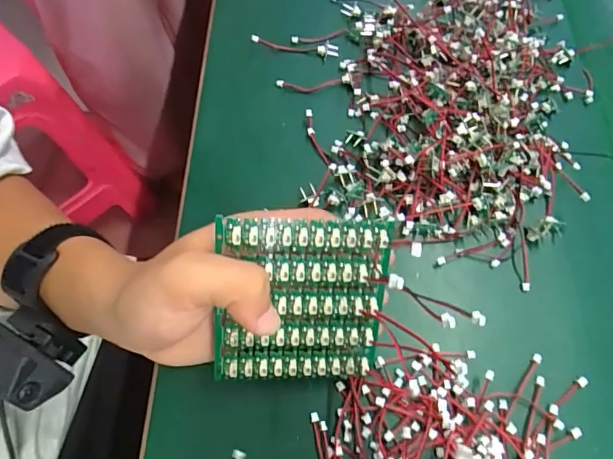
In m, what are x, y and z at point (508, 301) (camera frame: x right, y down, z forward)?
(0.123, 0.044, 0.271)

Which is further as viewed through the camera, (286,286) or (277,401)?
(277,401)

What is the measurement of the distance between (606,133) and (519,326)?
0.573ft

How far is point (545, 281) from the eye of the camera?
278 millimetres

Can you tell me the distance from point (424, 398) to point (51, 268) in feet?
0.708

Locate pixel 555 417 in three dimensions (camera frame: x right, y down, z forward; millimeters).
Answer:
(135, 102, 240)

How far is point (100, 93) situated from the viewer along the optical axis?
799mm

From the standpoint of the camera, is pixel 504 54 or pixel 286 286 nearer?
pixel 286 286

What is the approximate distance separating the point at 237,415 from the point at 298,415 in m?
0.033

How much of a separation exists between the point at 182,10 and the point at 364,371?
95.4 cm

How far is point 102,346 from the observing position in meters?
0.402

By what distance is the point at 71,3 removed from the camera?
0.609 metres

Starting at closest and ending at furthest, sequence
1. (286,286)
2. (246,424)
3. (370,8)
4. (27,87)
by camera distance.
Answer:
(286,286)
(246,424)
(370,8)
(27,87)

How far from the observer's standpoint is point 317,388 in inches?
9.71

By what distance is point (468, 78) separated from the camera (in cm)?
30.9

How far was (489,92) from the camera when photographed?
0.998 feet

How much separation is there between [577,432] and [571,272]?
96 mm

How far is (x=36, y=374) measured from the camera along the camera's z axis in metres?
0.239

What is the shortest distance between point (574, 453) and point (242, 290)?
19.9 centimetres

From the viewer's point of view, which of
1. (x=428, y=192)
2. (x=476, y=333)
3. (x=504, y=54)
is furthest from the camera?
(x=504, y=54)

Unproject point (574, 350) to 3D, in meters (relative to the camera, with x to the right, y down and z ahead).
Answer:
(0.157, 0.071, 0.259)

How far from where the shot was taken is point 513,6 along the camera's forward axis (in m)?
0.372

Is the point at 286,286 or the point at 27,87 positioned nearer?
the point at 286,286
